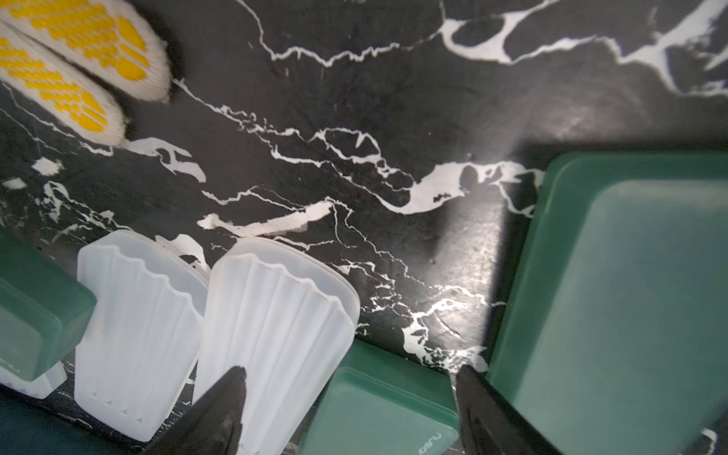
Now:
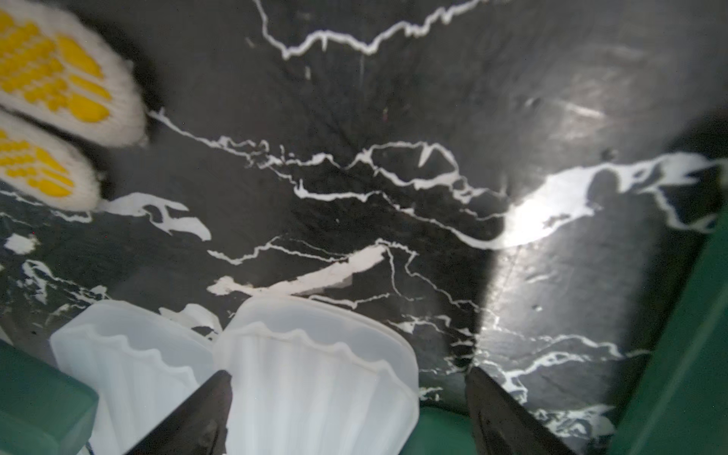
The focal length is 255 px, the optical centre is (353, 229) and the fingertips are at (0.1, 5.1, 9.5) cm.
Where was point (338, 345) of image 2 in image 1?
[307, 279]
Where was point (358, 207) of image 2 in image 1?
[315, 171]
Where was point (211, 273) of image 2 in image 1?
[202, 209]
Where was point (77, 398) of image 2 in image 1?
[79, 298]
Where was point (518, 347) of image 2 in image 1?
[421, 293]
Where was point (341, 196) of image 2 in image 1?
[303, 161]
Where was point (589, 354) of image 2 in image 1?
[468, 302]
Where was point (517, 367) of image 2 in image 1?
[420, 309]
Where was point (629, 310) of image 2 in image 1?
[491, 270]
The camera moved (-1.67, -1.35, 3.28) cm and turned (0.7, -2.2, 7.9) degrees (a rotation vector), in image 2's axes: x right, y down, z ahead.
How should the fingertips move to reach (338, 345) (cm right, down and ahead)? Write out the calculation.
In image 1: (307, 279)
Lens distortion: small
Corrected for the turn = (307, 279) rotated by (-0.7, 2.2, -7.9) degrees = (324, 287)
Shift in y = 287 - 345 = -58 px
Pixels from centre = 287 - 229 = 58 px
Depth = (focal length * move down - pixels from centre * move ahead) / shift = (255 * (-1.35) - 58 * 3.28) / (-58) = (-344.25 - 190.24) / (-58) = -534.49 / (-58) = 9.2 cm
Right of the camera ~ -0.5 cm
Down from the camera ~ 3.9 cm
From the fingertips = (right, down, depth) - fingertips = (-0.5, 3.9, 9.2) - (0.1, 5.1, 9.5) = (-0.6, -1.2, -0.3) cm
Would the fingertips close on that exact spot? maybe
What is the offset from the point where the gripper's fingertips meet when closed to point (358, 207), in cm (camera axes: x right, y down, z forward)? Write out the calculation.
In image 1: (315, 171)
Lens distortion: small
Corrected for the turn = (315, 171) rotated by (-0.7, 2.2, -7.9) degrees = (318, 180)
Shift in x = 318 - 358 = -40 px
Pixels from centre = 318 - 353 = -35 px
Depth = (focal length * move right - pixels from centre * move ahead) / shift = (255 * (-1.67) - (-35) * 3.28) / (-40) = (-425.85 - (-114.8)) / (-40) = -311.05 / (-40) = 7.8 cm
Right of the camera = (x - centre x) * depth / focal length = (358 - 353) * 7.8 / 255 = 0.2 cm
Down from the camera = (y - centre y) * depth / focal length = (207 - 229) * 7.8 / 255 = -0.7 cm
From the fingertips = (right, down, depth) - fingertips = (0.2, -0.7, 7.8) - (0.1, 5.1, 9.5) = (0.1, -5.8, -1.7) cm
Would the fingertips close on that exact spot? no
